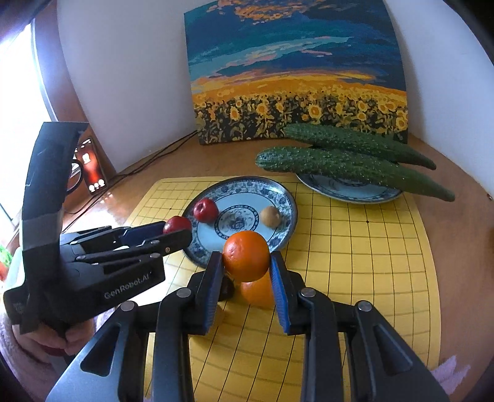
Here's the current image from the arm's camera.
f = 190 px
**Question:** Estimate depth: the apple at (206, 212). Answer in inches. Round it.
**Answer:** 9 inches

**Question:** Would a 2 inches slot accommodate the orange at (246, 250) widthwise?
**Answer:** Yes

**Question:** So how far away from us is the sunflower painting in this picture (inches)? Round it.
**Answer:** 12 inches

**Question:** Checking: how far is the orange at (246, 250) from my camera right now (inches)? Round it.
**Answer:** 4 inches

